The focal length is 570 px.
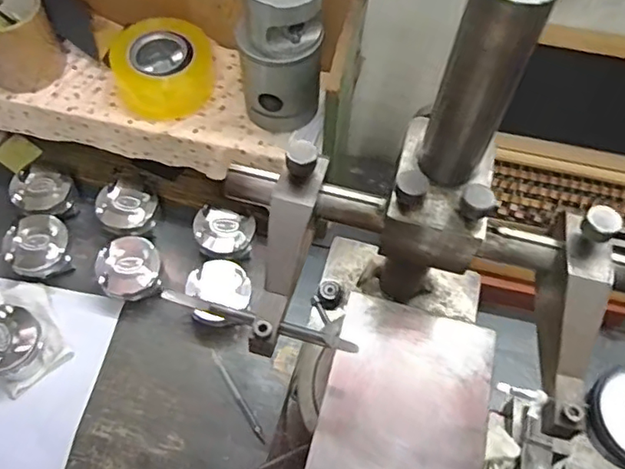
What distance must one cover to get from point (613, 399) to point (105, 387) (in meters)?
0.560

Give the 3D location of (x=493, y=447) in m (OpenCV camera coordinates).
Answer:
(0.186, 0.220, 0.593)

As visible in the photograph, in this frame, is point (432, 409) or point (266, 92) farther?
point (266, 92)

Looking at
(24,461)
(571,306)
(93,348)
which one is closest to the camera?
(571,306)

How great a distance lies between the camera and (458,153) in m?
0.353

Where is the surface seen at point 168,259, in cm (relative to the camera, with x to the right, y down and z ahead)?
(-19.5, 3.4, 76.9)

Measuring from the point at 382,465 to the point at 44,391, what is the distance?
49.0cm

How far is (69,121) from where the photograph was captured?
69.1 cm

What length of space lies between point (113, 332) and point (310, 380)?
0.421m

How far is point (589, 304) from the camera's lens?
325 millimetres

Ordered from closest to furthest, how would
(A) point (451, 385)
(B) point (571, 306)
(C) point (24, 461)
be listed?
(B) point (571, 306) < (A) point (451, 385) < (C) point (24, 461)

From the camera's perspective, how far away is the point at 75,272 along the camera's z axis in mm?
746

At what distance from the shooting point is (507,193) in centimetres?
75.0

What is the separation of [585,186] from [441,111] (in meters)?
0.513

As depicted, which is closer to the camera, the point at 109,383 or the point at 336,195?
the point at 336,195

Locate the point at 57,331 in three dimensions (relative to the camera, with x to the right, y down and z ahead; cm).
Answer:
(-31.6, 12.0, 69.5)

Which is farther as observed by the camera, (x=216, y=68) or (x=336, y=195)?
(x=216, y=68)

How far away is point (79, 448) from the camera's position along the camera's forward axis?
25.02 inches

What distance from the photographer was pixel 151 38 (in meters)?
0.684

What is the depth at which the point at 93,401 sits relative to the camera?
2.186 ft

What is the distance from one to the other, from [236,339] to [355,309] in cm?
35.7

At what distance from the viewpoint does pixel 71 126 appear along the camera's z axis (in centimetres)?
69.9

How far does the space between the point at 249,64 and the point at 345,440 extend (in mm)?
435
